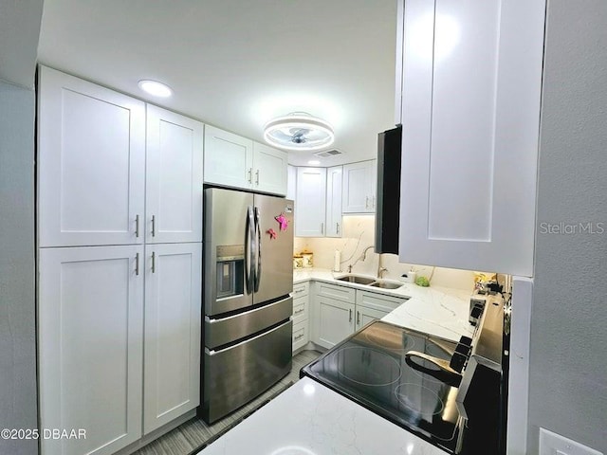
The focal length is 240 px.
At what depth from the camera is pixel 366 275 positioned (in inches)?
123

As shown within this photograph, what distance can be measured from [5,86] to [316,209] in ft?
8.67

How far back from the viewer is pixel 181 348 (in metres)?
1.74

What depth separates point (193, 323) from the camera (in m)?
1.82

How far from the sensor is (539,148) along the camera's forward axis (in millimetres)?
453

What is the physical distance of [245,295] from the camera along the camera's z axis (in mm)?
2006

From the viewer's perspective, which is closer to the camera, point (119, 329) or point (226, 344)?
point (119, 329)

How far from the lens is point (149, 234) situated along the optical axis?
5.19 ft

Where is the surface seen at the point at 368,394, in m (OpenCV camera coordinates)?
(0.23, 0.60, 0.86)

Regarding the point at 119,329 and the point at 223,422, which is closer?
the point at 119,329

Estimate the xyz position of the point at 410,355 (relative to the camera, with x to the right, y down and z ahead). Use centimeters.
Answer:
(47, 56, 106)

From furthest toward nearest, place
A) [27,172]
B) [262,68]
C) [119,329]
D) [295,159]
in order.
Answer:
[295,159] > [119,329] > [262,68] > [27,172]

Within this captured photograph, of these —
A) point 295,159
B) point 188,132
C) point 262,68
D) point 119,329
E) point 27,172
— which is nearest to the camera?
point 27,172

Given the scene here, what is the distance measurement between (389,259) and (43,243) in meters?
2.99

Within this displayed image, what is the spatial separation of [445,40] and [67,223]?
5.84ft

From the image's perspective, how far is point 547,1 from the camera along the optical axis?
1.45 feet

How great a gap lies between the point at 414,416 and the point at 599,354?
0.53m

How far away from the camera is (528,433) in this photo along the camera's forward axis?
486 mm

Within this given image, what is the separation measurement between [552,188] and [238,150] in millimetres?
2019

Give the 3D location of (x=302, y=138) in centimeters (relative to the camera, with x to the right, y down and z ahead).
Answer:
(-1, -68, 187)

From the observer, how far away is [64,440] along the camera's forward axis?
1.28 metres

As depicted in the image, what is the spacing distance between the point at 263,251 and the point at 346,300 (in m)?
1.12
